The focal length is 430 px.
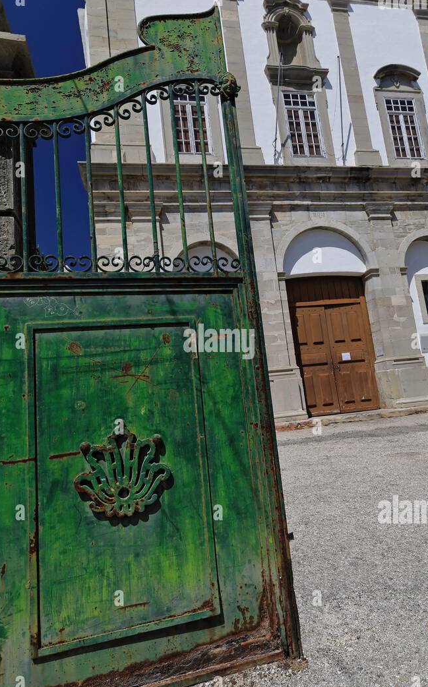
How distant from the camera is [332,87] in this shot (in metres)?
13.8

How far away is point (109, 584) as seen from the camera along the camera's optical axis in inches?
68.9

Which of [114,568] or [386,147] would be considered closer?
[114,568]

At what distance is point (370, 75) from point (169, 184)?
25.9ft

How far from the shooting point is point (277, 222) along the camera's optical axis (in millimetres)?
12255

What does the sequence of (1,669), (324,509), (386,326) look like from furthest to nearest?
(386,326) > (324,509) > (1,669)

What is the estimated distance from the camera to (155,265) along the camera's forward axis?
6.81ft

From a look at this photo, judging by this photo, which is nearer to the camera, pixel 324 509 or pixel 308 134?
pixel 324 509

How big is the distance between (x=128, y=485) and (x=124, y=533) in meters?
0.21

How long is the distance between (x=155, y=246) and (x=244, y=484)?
1.25 m

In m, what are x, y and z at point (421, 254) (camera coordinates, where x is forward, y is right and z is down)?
(13.26, 6.29, -2.68)

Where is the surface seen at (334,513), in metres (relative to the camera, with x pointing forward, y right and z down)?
(3.87, 1.11, 1.58)

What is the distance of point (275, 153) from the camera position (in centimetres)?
1290

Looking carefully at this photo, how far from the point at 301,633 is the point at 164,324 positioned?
1709mm

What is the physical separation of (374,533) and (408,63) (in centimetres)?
1623

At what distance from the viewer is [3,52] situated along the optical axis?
9.05 ft

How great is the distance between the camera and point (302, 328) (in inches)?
475

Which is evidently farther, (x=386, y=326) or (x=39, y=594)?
(x=386, y=326)

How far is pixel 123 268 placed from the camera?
201 centimetres

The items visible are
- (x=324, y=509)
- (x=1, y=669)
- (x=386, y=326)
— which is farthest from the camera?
(x=386, y=326)

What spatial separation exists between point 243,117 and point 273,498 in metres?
12.9

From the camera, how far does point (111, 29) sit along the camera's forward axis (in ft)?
41.2

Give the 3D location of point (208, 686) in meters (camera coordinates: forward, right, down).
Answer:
(1.78, -0.03, 1.49)
